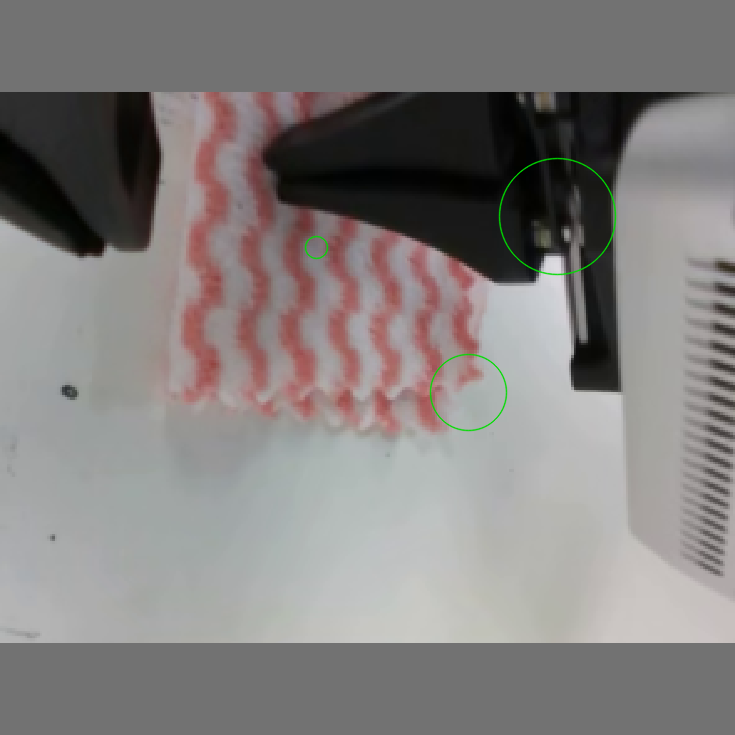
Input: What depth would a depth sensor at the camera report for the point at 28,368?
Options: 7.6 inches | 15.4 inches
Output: 7.6 inches
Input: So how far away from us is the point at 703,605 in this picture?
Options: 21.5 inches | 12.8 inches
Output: 12.8 inches
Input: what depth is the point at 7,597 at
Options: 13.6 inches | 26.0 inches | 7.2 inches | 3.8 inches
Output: 7.2 inches
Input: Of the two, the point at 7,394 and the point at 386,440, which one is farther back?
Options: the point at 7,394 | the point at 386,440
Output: the point at 386,440
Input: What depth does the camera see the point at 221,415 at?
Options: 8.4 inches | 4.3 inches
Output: 8.4 inches
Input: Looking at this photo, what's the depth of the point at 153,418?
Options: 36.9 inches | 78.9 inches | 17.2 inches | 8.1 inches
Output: 8.1 inches
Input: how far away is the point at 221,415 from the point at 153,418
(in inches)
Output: 0.8 inches
